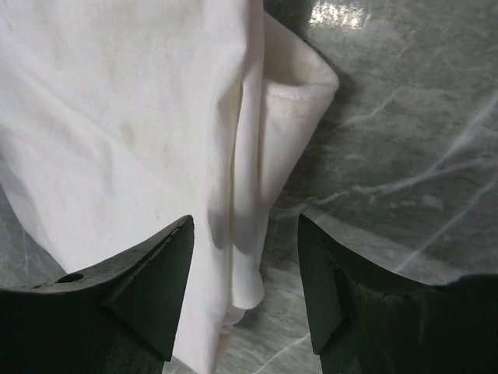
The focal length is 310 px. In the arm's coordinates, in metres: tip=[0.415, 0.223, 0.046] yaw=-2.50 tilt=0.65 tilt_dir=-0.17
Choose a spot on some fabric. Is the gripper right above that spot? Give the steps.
Fabric: at (151, 112)
Where the gripper would land: (244, 223)
Offset right in the picture ≈ -0.053 m
Offset up in the picture ≈ 0.049 m
Picture right, in the arm's axes = (cos(yaw), sin(yaw)) = (cos(-2.50), sin(-2.50)) = (-0.801, -0.598)
Picture up, in the arm's axes = (-sin(yaw), cos(yaw)) = (0.598, -0.801)
Move = offset right × picture right + offset up × picture up = -0.053 × (-0.801, -0.598) + 0.049 × (0.598, -0.801) = (0.072, -0.008) m
New position = tip + move = (0.415, 0.223) + (0.072, -0.008) = (0.487, 0.215) m
Distance to move = √(0.072² + (-0.008)²) = 0.072 m
Lined up (within 0.02 m)? 0.072 ≥ 0.02, so no
